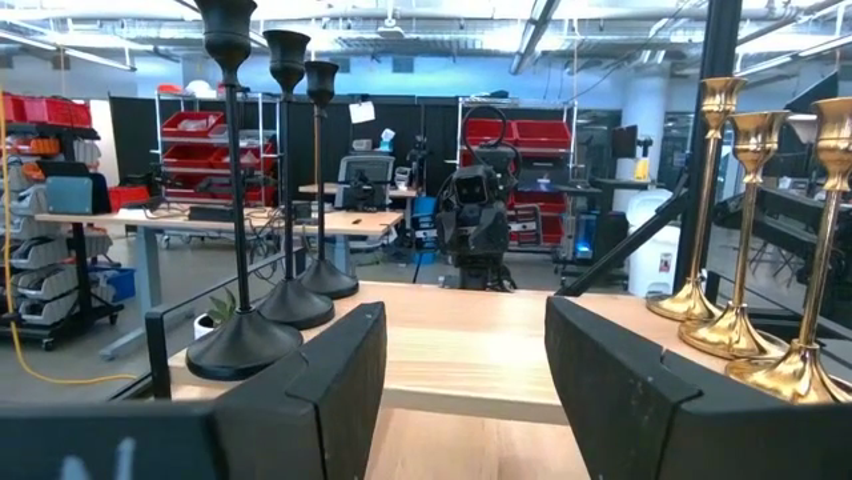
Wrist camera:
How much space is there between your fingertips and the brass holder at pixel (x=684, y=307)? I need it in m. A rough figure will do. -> 0.32
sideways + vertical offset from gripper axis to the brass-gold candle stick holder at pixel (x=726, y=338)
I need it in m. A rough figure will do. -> 0.19 to the right, 0.10 down
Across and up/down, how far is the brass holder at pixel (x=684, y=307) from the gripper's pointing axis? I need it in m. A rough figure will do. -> 0.20 to the right, 0.11 down
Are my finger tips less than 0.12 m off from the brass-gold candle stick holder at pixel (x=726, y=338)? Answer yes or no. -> No.
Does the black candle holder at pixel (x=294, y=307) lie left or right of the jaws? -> left
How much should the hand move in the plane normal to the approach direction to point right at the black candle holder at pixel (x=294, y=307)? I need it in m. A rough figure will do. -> 0.11 to the left, 0.10 down
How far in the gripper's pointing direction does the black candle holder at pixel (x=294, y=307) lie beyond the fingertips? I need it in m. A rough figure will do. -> 0.19
